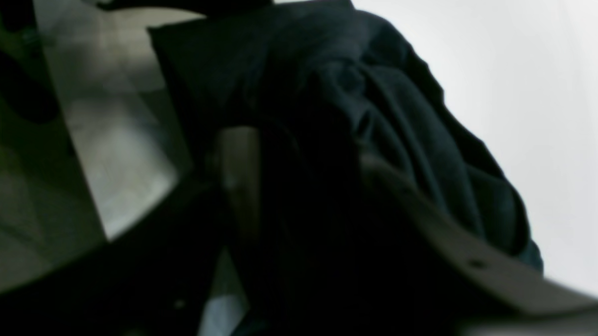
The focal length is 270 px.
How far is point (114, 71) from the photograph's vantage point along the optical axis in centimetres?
17.0

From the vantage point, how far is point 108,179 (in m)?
0.160

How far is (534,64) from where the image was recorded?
0.233 metres

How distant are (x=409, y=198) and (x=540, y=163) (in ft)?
0.678

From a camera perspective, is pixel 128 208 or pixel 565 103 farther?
pixel 565 103

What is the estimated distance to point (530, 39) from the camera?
0.237m

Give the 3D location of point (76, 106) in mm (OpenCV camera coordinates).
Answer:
(-134, -37, 163)

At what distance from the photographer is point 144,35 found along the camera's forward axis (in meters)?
0.176

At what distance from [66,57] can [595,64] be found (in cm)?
42.0

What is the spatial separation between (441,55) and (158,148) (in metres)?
0.218

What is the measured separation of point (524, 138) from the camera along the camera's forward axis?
0.215 m

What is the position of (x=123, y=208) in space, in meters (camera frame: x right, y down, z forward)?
(-0.102, 0.024, 0.157)

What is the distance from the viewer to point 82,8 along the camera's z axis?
0.563 feet

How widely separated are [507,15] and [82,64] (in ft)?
1.077

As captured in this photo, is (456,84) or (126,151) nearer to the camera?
(126,151)

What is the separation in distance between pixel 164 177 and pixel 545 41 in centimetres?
32.8

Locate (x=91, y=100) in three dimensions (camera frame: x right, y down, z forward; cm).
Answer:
(-12.7, -4.1, 16.5)

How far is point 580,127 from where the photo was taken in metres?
0.228

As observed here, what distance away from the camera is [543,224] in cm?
19.7

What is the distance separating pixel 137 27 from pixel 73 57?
1.68 inches

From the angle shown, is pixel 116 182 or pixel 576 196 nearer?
pixel 116 182
